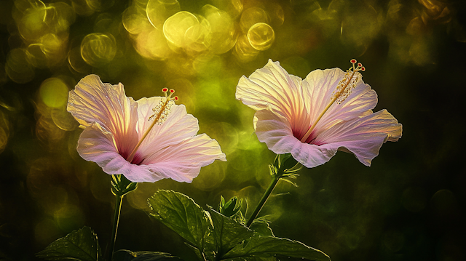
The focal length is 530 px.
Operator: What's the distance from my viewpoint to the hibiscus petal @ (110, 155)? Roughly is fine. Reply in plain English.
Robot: Seen from the camera, the hibiscus petal @ (110, 155) lies at a depth of 320 millimetres.
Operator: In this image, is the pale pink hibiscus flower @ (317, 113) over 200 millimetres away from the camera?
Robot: Yep.
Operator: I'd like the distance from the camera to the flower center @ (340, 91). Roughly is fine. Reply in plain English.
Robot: In this image, the depth of the flower center @ (340, 91) is roughly 376 millimetres.
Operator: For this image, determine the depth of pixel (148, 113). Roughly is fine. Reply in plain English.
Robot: The distance between the camera and pixel (148, 113) comes out to 388 millimetres.
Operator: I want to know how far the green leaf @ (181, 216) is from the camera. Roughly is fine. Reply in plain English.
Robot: Looking through the camera, the green leaf @ (181, 216) is about 346 millimetres away.
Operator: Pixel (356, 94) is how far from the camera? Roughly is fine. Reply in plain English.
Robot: The estimated depth of pixel (356, 94) from the camera is 388 millimetres.
